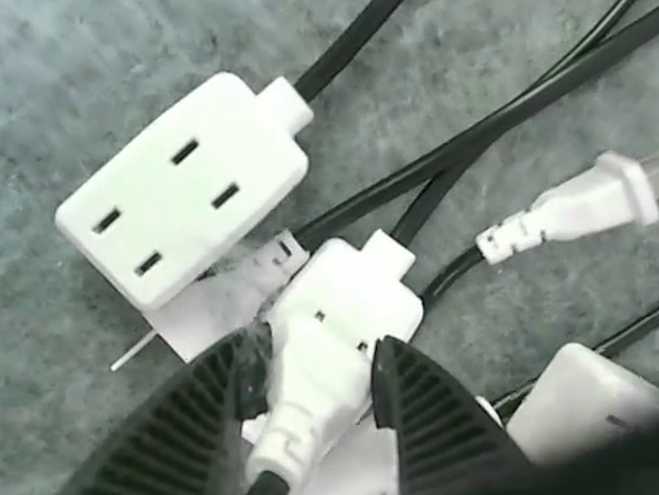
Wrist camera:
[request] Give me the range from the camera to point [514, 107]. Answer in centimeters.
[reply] 14.4 centimeters from the camera.
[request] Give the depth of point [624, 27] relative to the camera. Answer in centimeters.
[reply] Around 14.1 centimeters.
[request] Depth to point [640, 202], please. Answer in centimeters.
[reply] Approximately 13.6 centimeters.
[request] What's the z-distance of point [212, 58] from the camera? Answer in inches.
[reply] The depth is 5.6 inches.
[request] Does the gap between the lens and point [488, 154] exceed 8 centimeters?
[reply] yes
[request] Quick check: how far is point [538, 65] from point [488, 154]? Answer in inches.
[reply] It comes to 0.9 inches.
